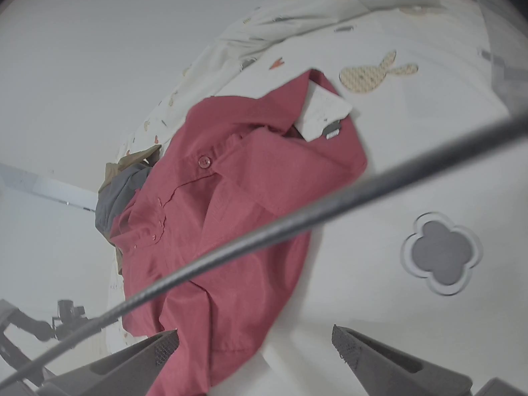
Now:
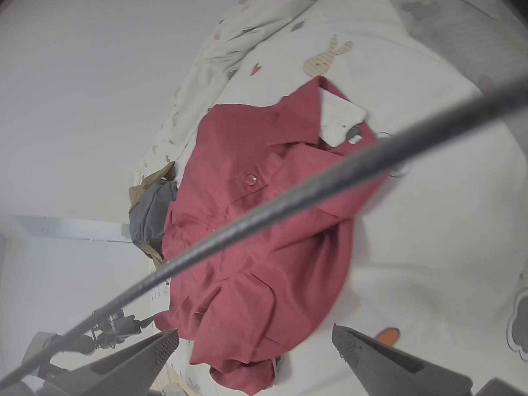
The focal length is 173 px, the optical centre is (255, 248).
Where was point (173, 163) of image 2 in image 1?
[159, 147]
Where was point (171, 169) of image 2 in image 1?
[155, 152]
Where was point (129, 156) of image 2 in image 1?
[121, 126]
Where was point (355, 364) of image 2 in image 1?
on the gripper
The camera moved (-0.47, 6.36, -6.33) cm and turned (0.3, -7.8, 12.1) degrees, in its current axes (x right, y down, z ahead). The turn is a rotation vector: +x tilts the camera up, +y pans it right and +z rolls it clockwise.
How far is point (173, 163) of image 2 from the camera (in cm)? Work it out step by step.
Match in image 1: (159, 147)
Lens distortion: too large to triangulate
Estimated depth ~ 66.1 cm
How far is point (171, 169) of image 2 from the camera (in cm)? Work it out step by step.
Match in image 1: (155, 152)
Lens distortion: too large to triangulate
Estimated depth ~ 66.4 cm
